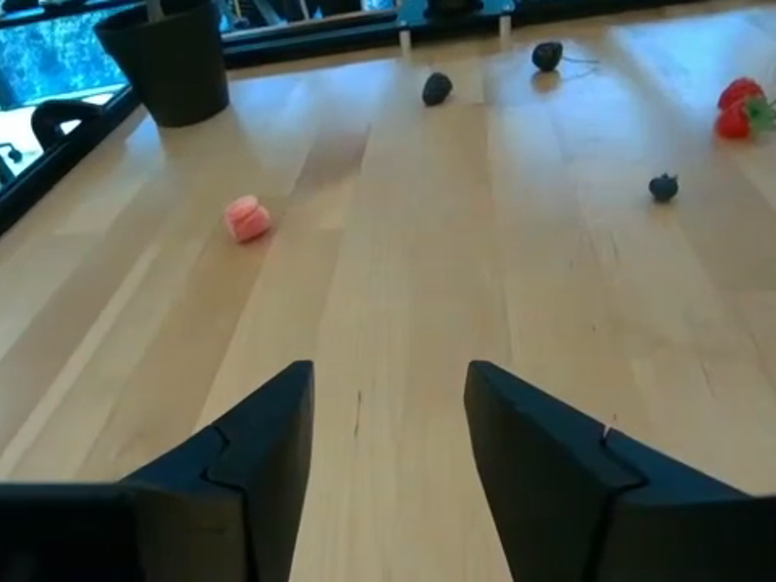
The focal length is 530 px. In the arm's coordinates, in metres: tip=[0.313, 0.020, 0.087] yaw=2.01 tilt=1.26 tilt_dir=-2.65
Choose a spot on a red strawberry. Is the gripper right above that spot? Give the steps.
Red strawberry: pixel (746, 88)
Going straight down, the gripper lands: below the picture
Offset right in the picture ~ 0.241 m
Offset up in the picture ~ 0.273 m
Picture right, in the arm's axes = (cos(yaw), sin(yaw)) = (cos(2.01), sin(2.01)) = (-0.425, 0.905)
Picture up, in the arm's axes = (-sin(yaw), cos(yaw)) = (-0.905, -0.425)
Move = offset right * picture right + offset up * picture up = 0.241 * (-0.425, 0.905) + 0.273 * (-0.905, -0.425) = (-0.349, 0.102) m
Target = tip + move = (0.313, 0.020) + (-0.349, 0.102) = (-0.036, 0.122) m
Length of the move = sqrt((-0.349)**2 + 0.102**2) = 0.364 m
Lined up (within 0.02 m)? 0.364 >= 0.02, so no
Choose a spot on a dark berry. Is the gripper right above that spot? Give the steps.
Dark berry: pixel (440, 86)
Going straight down, the gripper lands: below the picture
Offset right in the picture ~ 0.060 m
Offset up in the picture ~ 0.393 m
Picture right, in the arm's axes = (cos(yaw), sin(yaw)) = (cos(2.01), sin(2.01)) = (-0.425, 0.905)
Picture up, in the arm's axes = (-sin(yaw), cos(yaw)) = (-0.905, -0.425)
Move = offset right * picture right + offset up * picture up = 0.060 * (-0.425, 0.905) + 0.393 * (-0.905, -0.425) = (-0.381, -0.113) m
Target = tip + move = (0.313, 0.020) + (-0.381, -0.113) = (-0.068, -0.093) m
Length of the move = sqrt((-0.381)**2 + (-0.113)**2) = 0.397 m
Lined up (within 0.02 m)? 0.397 >= 0.02, so no
